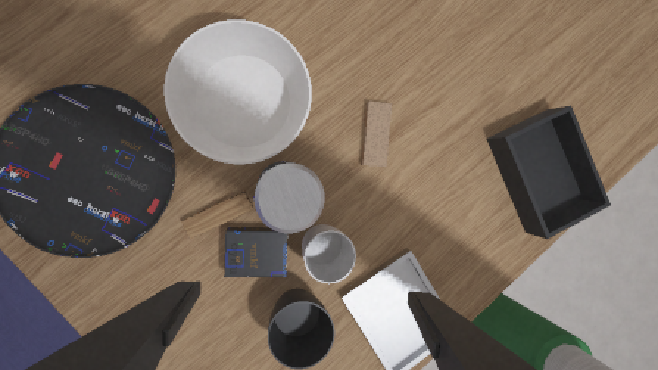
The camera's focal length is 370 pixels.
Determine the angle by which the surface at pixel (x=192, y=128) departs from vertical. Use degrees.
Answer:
14
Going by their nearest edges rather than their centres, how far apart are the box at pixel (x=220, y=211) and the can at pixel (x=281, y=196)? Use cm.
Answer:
1.1
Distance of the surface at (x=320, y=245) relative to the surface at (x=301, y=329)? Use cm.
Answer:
10.4
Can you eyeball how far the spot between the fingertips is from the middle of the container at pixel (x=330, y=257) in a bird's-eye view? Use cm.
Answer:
8.7
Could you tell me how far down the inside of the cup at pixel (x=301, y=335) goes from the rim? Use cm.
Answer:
5.6
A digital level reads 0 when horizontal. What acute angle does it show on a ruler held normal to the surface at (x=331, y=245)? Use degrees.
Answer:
89
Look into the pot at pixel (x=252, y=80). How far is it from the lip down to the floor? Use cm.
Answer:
6.9
